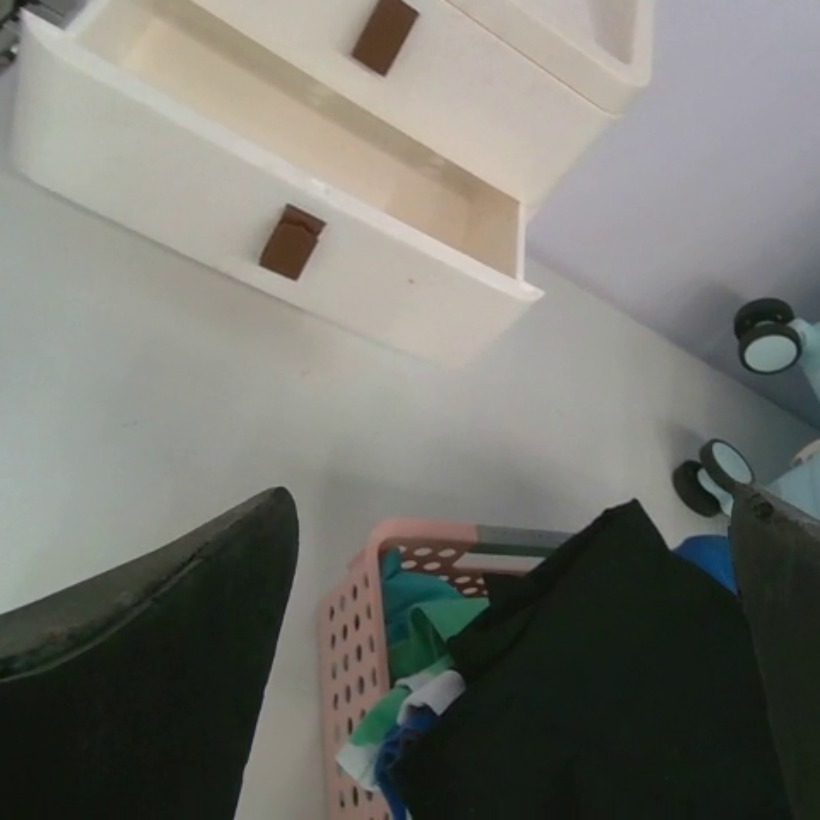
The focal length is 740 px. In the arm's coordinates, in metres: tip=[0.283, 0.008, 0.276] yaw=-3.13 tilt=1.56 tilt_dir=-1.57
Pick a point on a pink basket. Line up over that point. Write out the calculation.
Pink basket: pixel (347, 634)
Where the gripper would land: (175, 770)
Error right in the image ≈ 0.055 m
Error up in the image ≈ 0.060 m
Image right, in the arm's axes = (cos(yaw), sin(yaw)) = (cos(-3.13), sin(-3.13)) = (-1.000, -0.012)
Image up, in the arm's axes = (-sin(yaw), cos(yaw)) = (0.012, -1.000)
Move = error right * image right + error up * image up = 0.055 * (-1.000, -0.012) + 0.060 * (0.012, -1.000) = (-0.054, -0.061) m
Target = tip + move = (0.283, 0.008) + (-0.054, -0.061) = (0.229, -0.053) m
Distance to move = sqrt((-0.054)^2 + (-0.061)^2) = 0.081 m
Lined up before the move (within 0.02 m)? 0.081 >= 0.02, so no
